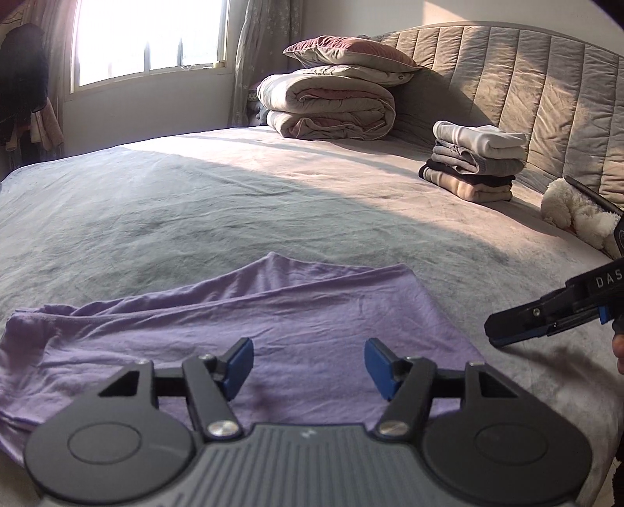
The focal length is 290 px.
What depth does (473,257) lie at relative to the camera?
1.035ft

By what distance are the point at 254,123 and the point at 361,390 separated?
2.22m

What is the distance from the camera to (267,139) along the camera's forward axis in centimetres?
100.4

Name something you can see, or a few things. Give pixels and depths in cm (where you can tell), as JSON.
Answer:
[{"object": "white plush toy", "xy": [577, 215]}, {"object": "pillow", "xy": [356, 73], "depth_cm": 96.9}, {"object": "padded headboard", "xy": [526, 85]}, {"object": "grey bed cover", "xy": [233, 194], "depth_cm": 44.9}, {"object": "purple garment", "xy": [272, 312], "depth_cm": 21.4}]

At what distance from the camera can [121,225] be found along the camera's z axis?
34.7 cm

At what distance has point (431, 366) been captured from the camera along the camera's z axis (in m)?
0.09

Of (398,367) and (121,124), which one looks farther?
(121,124)

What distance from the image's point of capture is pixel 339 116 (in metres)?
1.05

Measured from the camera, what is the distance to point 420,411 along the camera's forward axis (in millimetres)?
67

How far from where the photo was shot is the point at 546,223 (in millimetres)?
479

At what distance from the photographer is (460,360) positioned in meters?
0.18

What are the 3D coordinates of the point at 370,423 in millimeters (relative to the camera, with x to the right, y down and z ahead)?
(34, 80, 141)

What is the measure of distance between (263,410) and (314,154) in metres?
0.73

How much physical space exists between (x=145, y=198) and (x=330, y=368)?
0.44 m

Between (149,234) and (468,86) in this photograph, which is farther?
(468,86)

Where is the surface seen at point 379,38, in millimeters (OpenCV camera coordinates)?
(403, -1323, 1202)

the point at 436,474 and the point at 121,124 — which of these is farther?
the point at 121,124

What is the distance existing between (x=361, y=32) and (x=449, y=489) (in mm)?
2110
